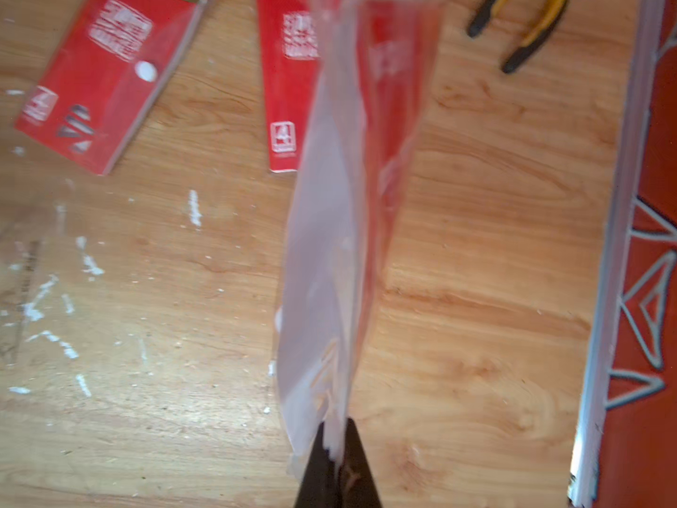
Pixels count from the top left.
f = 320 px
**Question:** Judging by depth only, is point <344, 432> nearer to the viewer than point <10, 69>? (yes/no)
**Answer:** Yes.

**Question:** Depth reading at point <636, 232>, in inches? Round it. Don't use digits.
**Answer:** Thirteen inches.

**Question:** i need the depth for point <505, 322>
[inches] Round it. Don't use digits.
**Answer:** Twelve inches.

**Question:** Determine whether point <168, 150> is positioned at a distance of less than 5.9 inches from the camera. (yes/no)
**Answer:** No.

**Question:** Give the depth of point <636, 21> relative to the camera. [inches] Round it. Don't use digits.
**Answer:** Twelve inches.

